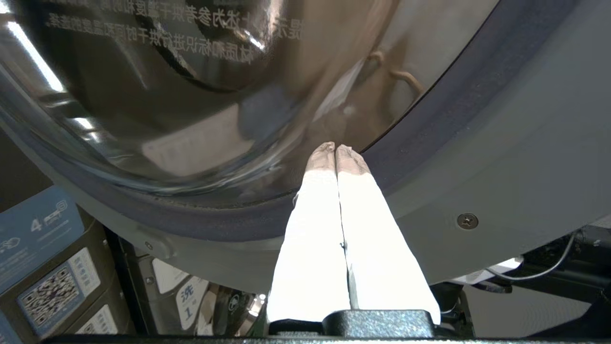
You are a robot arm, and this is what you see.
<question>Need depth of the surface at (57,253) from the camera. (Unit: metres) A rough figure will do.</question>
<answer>0.45</answer>
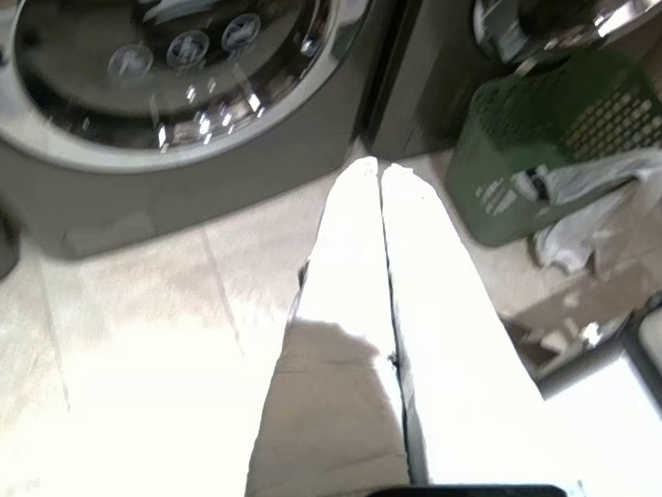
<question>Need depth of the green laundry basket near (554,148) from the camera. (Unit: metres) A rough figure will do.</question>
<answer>1.50</answer>
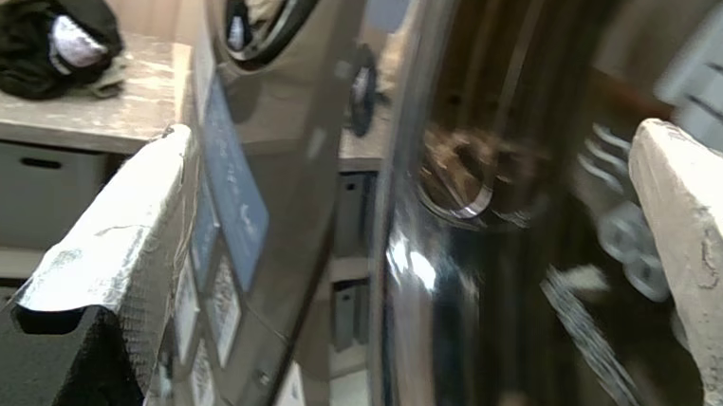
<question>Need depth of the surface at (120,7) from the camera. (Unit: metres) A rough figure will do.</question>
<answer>1.50</answer>
